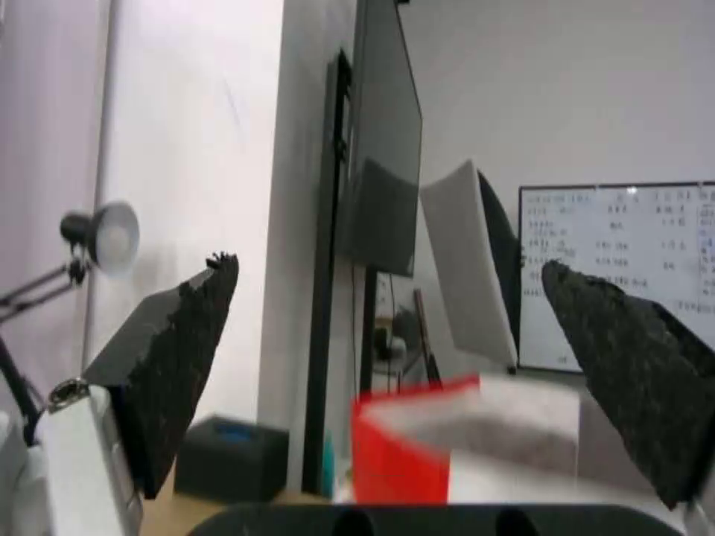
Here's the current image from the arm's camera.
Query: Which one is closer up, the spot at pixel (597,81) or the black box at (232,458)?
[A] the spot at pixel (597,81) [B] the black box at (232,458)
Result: B
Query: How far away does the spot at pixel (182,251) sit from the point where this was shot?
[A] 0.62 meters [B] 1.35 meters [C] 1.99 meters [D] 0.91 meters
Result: D
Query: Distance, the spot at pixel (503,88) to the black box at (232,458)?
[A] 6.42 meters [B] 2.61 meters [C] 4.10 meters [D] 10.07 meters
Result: B
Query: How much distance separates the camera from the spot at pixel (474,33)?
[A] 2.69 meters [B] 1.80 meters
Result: A
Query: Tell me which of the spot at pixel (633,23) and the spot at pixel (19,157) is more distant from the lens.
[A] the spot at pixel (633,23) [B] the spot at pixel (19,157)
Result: A
